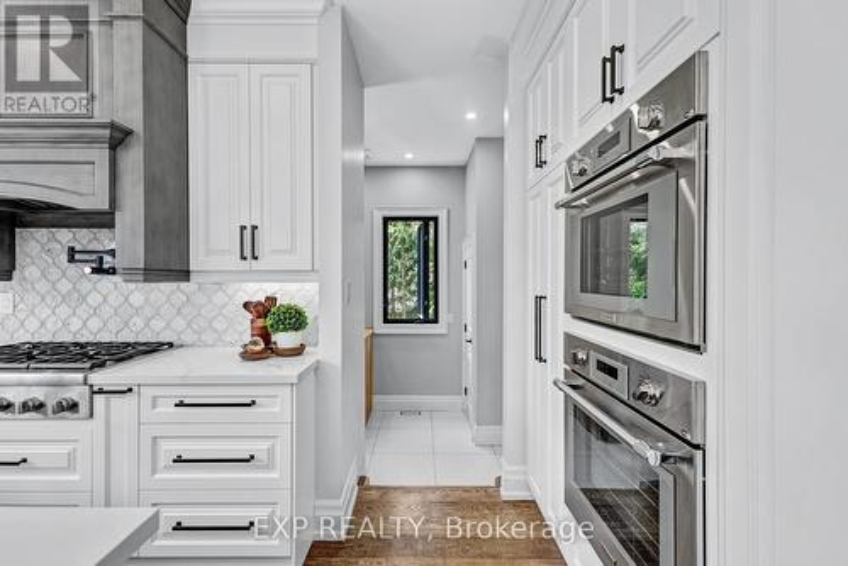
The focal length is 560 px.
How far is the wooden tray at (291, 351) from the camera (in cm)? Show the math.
Edges: (272, 352), (305, 349)
Real size: about 16.0 cm
Apparent size = sqrt((305 - 272)^2 + (352 - 349)^2) = 33 px
Distance from the camera = focal length * real size / apparent size = 560 * 16.0 / 33 = 271.5 cm
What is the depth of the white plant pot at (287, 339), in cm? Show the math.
Edges: (272, 341), (303, 339)
Real size: about 15.2 cm
Apparent size = sqrt((303 - 272)^2 + (341 - 339)^2) = 31 px
Distance from the camera = focal length * real size / apparent size = 560 * 15.2 / 31 = 274.6 cm
